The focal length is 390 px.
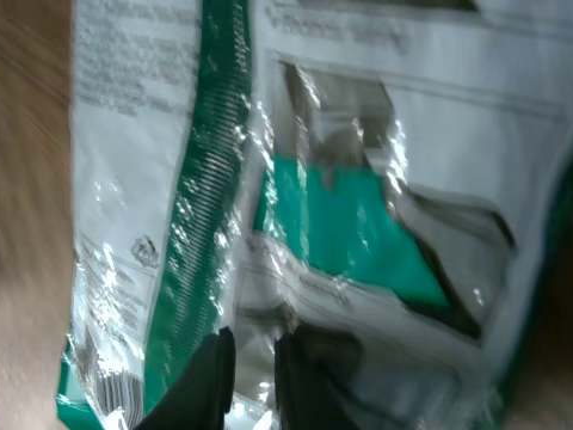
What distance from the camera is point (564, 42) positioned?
0.174 feet

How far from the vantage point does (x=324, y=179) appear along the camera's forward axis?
73 millimetres

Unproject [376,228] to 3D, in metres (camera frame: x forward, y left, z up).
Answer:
(0.069, -0.015, -0.002)

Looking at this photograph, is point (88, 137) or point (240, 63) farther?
point (88, 137)

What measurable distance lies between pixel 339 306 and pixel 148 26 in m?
0.079

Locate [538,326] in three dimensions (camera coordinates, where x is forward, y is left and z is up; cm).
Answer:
(6.8, -4.1, -1.8)

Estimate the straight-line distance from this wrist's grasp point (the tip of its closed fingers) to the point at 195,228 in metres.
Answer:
0.034

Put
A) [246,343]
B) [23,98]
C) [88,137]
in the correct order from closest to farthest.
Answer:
[246,343] < [88,137] < [23,98]

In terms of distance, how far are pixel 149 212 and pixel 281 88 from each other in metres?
0.054

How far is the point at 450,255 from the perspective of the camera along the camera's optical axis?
6.5 cm

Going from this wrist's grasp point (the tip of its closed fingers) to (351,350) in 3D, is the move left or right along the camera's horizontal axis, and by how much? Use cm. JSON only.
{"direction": "right", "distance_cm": 2.2}

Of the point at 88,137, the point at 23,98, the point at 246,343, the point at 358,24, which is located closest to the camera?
the point at 358,24

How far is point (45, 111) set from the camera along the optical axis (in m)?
0.154

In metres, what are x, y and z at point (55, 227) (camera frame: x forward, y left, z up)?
(0.167, 0.105, -0.006)

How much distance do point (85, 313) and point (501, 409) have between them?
127mm

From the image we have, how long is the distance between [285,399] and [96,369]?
0.331 feet

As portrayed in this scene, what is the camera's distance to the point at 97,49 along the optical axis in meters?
0.104

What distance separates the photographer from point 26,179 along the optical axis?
6.91 inches

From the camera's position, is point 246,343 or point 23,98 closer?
point 246,343

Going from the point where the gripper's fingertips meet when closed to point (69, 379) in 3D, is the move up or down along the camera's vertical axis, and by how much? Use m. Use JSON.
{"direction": "down", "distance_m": 0.032}

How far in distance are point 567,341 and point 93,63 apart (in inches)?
4.94

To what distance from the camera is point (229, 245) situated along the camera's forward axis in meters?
0.091

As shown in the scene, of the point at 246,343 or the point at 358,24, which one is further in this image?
the point at 246,343

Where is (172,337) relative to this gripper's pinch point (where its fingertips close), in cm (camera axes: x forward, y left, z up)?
(1.6, 2.4, -0.1)

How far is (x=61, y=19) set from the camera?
0.135 metres

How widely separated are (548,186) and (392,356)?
0.038m

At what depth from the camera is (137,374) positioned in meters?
0.123
